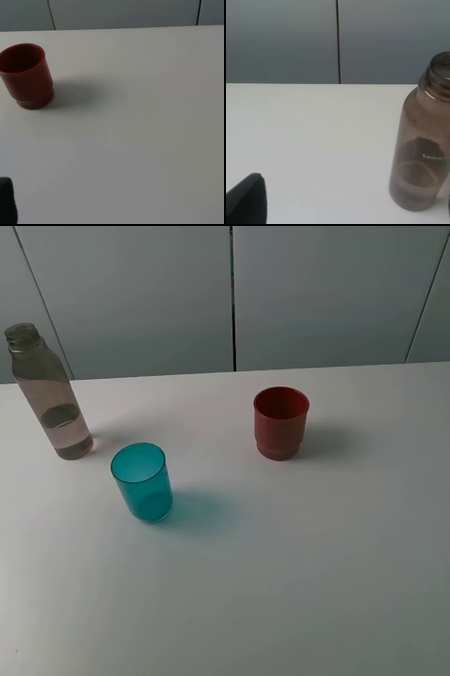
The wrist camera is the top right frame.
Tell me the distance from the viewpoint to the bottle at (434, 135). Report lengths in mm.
247 mm or so.
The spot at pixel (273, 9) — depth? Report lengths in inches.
23.1 in.
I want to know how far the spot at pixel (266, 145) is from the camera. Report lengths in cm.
Around 43.8 cm.
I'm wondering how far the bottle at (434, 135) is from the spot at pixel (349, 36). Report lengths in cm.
Somewhere around 42.2 cm.
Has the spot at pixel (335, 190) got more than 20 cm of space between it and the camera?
yes
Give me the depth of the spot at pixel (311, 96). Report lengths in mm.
507 mm, roughly.
